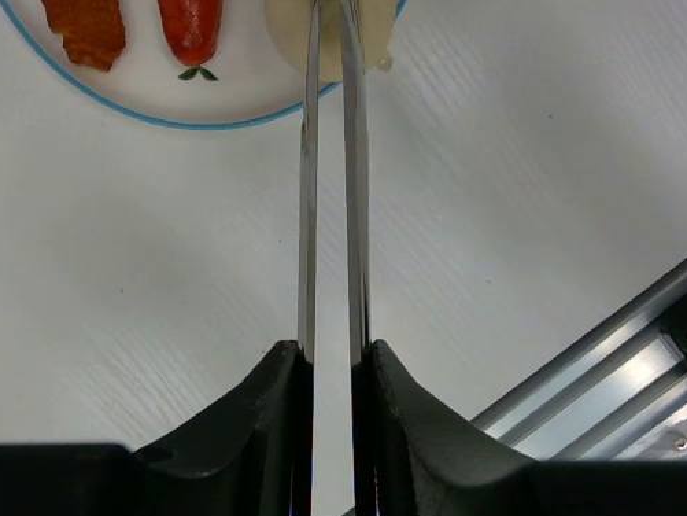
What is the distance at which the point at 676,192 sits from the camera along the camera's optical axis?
0.29m

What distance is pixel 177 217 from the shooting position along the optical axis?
0.915 feet

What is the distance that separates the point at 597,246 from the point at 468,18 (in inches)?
5.37

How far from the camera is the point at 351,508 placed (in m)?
0.31

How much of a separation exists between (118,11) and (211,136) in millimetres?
69

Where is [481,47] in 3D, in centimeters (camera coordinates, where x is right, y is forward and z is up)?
(6.9, 27.5, 10.5)

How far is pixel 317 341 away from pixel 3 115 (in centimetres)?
19.8

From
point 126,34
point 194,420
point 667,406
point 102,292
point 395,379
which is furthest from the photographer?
point 667,406

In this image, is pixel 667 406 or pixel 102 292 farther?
pixel 667 406

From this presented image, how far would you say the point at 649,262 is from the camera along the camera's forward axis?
29.4 centimetres

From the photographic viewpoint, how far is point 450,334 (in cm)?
29.4

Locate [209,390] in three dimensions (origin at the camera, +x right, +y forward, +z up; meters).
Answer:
(-0.075, 0.292, -0.074)

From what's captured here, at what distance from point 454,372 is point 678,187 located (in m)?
0.15

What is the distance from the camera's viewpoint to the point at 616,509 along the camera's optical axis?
0.100 feet

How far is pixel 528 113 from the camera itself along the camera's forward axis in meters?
0.28

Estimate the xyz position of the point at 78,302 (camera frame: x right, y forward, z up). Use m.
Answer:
(-0.143, 0.282, -0.024)

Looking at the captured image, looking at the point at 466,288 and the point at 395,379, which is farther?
the point at 466,288

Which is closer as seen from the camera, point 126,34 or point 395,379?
point 395,379

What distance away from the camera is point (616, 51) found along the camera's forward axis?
27.9 centimetres

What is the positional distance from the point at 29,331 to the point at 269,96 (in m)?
0.18

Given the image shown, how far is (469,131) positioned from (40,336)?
10.00 inches

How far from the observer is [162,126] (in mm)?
272

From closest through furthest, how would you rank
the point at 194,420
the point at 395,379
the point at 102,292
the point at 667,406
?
the point at 194,420 < the point at 395,379 < the point at 102,292 < the point at 667,406
